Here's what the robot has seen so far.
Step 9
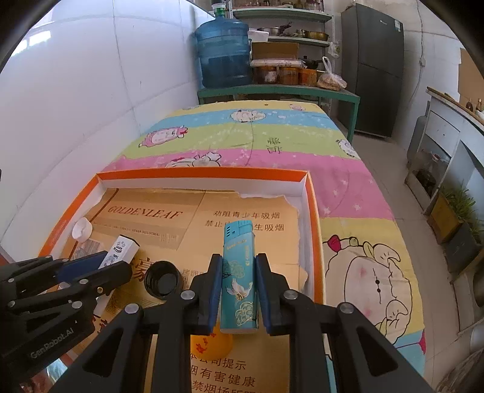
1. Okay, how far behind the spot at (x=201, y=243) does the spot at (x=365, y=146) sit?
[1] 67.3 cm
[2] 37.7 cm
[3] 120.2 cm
[3]
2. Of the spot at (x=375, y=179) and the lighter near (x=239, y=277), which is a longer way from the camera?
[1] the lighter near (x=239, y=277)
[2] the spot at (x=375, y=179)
[2]
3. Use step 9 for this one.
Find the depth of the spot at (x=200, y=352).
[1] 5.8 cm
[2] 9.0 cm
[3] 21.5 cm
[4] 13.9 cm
[2]
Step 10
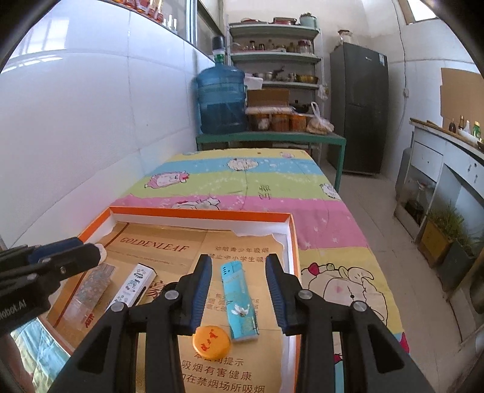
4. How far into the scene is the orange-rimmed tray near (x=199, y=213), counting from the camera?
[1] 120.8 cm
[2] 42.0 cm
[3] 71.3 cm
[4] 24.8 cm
[4]
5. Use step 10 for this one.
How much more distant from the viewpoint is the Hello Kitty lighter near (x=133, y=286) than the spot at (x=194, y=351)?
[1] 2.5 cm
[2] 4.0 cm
[2]
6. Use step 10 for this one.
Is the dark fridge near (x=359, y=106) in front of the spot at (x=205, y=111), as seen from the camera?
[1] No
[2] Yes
[1]
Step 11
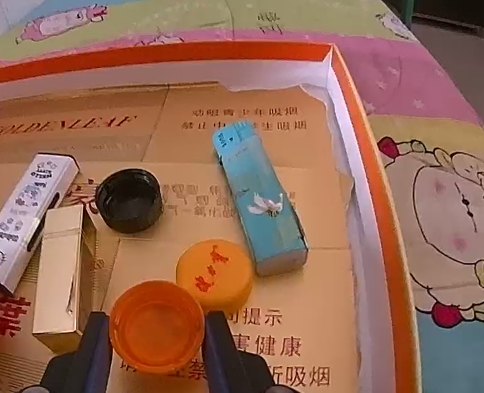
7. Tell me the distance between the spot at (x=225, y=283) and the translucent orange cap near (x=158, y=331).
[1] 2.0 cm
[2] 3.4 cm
[2]
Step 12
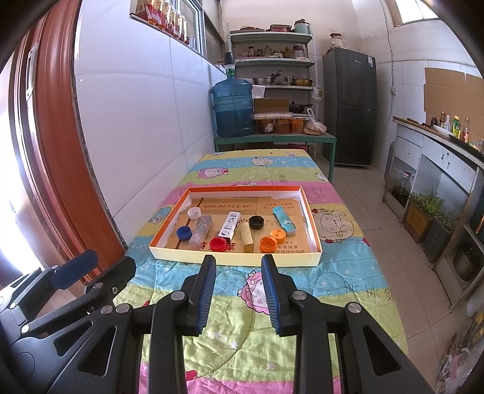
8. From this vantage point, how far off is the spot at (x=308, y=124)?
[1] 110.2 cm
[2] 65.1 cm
[1]
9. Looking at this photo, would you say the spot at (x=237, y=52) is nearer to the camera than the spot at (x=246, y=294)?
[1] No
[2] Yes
[1]
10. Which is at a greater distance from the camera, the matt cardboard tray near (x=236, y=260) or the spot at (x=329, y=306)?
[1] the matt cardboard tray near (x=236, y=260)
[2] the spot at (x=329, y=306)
[1]
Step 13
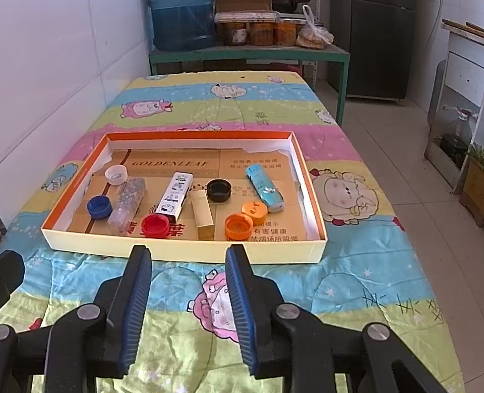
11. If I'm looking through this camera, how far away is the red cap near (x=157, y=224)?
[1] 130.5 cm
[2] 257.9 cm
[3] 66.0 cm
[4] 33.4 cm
[4]
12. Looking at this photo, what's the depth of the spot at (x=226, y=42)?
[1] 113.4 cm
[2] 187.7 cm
[1]
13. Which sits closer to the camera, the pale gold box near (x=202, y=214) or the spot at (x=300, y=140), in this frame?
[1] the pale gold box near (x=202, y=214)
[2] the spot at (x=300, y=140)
[1]
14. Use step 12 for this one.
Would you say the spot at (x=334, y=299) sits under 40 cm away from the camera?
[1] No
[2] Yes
[2]
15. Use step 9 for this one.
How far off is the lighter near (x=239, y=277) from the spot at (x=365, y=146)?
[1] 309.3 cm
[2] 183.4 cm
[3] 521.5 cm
[2]
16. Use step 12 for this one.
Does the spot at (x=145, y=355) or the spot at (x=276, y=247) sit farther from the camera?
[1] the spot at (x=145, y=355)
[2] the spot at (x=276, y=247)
[2]
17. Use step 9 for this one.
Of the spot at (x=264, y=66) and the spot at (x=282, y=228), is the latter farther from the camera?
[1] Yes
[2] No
[2]
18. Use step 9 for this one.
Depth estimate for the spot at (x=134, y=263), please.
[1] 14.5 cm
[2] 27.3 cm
[1]
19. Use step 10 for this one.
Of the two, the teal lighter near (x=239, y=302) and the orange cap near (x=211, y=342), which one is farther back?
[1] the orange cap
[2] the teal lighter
[2]
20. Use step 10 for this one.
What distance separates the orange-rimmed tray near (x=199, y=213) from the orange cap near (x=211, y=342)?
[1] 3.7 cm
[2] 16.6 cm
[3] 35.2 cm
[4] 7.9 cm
[2]
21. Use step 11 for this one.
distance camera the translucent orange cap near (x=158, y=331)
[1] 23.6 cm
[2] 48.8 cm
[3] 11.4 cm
[3]
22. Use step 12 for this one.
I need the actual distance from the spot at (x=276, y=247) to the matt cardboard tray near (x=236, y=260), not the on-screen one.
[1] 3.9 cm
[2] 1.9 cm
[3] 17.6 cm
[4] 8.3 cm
[4]
